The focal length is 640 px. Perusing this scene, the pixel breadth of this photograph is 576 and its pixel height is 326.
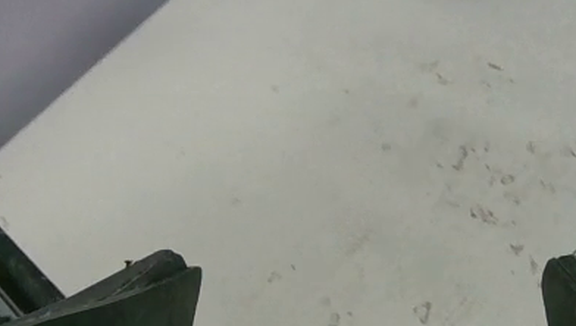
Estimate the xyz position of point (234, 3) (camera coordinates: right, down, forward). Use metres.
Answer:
(-0.053, -0.166, 0.687)

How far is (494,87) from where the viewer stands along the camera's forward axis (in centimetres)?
48.1

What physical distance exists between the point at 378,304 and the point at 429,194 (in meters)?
0.089

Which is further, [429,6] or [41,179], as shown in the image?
[41,179]

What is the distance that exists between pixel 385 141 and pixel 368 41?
0.121 metres

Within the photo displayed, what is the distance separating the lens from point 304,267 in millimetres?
450

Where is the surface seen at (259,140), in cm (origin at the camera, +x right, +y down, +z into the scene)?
(-2.2, -1.9, 54.7)

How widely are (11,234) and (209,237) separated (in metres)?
0.205

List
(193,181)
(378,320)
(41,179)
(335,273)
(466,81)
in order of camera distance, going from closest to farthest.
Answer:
(378,320) → (335,273) → (466,81) → (193,181) → (41,179)

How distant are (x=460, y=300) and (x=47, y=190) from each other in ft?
1.314

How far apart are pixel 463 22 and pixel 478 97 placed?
0.091 m

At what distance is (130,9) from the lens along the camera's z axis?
2.504 feet

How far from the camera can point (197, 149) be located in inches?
22.44

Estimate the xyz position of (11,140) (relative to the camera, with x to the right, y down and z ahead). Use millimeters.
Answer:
(-275, -22, 688)

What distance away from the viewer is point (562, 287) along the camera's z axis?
0.421ft

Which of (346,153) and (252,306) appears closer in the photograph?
(252,306)

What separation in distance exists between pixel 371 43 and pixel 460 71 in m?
0.096

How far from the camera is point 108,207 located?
56.9cm

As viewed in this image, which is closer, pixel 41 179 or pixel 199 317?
pixel 199 317

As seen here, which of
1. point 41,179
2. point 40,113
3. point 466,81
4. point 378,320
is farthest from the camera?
point 40,113

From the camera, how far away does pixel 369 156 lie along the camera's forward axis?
489 mm

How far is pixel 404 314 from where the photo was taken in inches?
15.62

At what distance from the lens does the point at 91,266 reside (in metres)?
0.533
